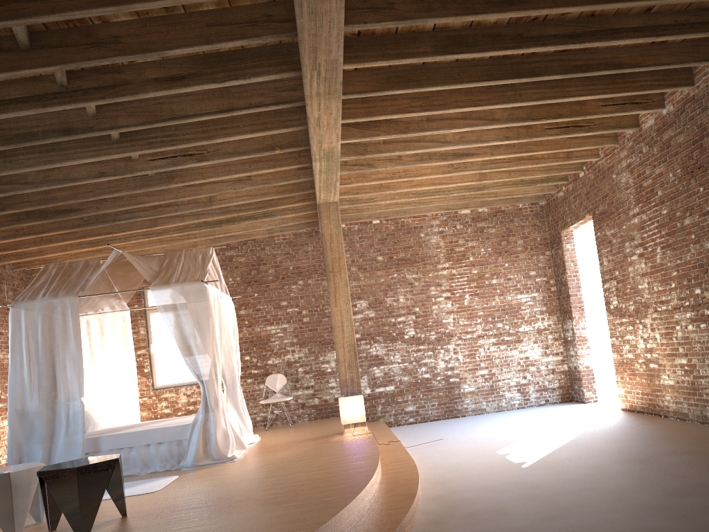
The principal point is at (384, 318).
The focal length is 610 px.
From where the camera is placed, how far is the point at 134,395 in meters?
8.80

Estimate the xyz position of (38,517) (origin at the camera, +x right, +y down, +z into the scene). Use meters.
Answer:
(-2.81, 1.62, 4.96)

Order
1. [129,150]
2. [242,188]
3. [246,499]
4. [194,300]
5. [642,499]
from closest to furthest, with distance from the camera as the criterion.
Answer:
[642,499] → [246,499] → [129,150] → [194,300] → [242,188]

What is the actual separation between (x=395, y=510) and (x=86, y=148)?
4.55 metres

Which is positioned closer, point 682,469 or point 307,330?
point 682,469

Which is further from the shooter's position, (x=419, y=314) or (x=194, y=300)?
(x=419, y=314)

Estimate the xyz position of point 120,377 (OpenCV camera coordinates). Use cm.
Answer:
(-379, 84, 876)

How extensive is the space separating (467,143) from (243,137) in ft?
9.22

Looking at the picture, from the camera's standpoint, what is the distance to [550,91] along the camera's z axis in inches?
252

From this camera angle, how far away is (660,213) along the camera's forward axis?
7.49 meters

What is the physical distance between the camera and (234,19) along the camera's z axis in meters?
4.38

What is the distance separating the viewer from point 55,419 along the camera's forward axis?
22.8 ft

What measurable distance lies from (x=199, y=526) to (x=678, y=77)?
252 inches

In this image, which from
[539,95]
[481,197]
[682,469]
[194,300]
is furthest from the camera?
[481,197]

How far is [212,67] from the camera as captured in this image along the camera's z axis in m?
4.94

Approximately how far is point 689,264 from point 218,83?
5.43m

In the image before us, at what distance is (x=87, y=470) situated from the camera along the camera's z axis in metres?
4.30

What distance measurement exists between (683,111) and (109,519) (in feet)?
22.9

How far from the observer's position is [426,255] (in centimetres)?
1101

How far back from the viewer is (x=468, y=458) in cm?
689

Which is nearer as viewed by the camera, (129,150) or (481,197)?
(129,150)

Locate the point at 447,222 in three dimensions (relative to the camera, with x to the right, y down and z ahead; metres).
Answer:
(1.13, -1.74, 11.09)

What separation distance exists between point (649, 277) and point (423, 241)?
4.22 metres
